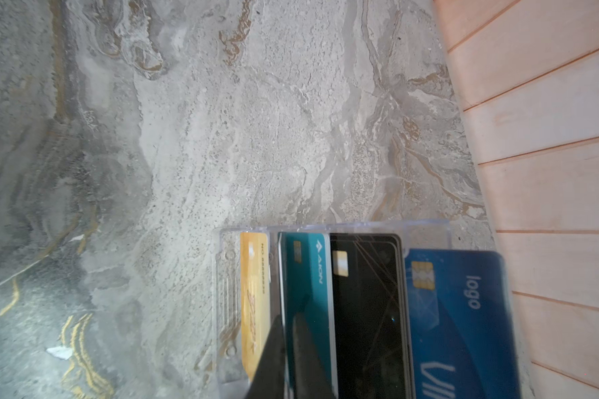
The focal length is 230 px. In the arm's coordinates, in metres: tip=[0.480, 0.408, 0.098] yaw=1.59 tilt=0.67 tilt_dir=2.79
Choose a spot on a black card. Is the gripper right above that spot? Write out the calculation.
Black card: at (365, 314)
Where the gripper would land: (285, 326)
Error right in the image ≈ 0.036 m
Error up in the image ≈ 0.002 m
Image right, in the arm's axes = (cos(yaw), sin(yaw)) = (cos(1.59), sin(1.59)) = (-0.019, 1.000)
Image up, in the arm's axes = (-sin(yaw), cos(yaw)) = (-1.000, -0.019)
Move = error right × image right + error up × image up = 0.036 × (-0.019, 1.000) + 0.002 × (-1.000, -0.019) = (-0.003, 0.036) m
Goal = tip + move = (0.480, 0.408) + (-0.003, 0.036) = (0.477, 0.444) m
Distance to move = √((-0.003)² + 0.036²) = 0.036 m
Lined up (within 0.02 m)? 0.036 ≥ 0.02, so no
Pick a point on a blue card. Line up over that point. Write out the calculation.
Blue card: at (463, 314)
Where the gripper would land: (285, 326)
Error right in the image ≈ 0.067 m
Error up in the image ≈ 0.006 m
Image right, in the arm's axes = (cos(yaw), sin(yaw)) = (cos(1.59), sin(1.59)) = (-0.019, 1.000)
Image up, in the arm's axes = (-sin(yaw), cos(yaw)) = (-1.000, -0.019)
Move = error right × image right + error up × image up = 0.067 × (-0.019, 1.000) + 0.006 × (-1.000, -0.019) = (-0.007, 0.067) m
Goal = tip + move = (0.480, 0.408) + (-0.007, 0.067) = (0.473, 0.475) m
Distance to move = √((-0.007)² + 0.067²) = 0.067 m
Lined up before the move (within 0.02 m)? 0.067 ≥ 0.02, so no
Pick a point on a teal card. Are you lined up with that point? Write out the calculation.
Teal card: at (306, 272)
Where the gripper would land: (285, 326)
Error right in the image ≈ 0.012 m
Error up in the image ≈ 0.019 m
Image right, in the arm's axes = (cos(yaw), sin(yaw)) = (cos(1.59), sin(1.59)) = (-0.019, 1.000)
Image up, in the arm's axes = (-sin(yaw), cos(yaw)) = (-1.000, -0.019)
Move = error right × image right + error up × image up = 0.012 × (-0.019, 1.000) + 0.019 × (-1.000, -0.019) = (-0.019, 0.012) m
Goal = tip + move = (0.480, 0.408) + (-0.019, 0.012) = (0.461, 0.420) m
Distance to move = √((-0.019)² + 0.012²) = 0.022 m
Lined up (within 0.02 m)? 0.022 ≥ 0.02, so no
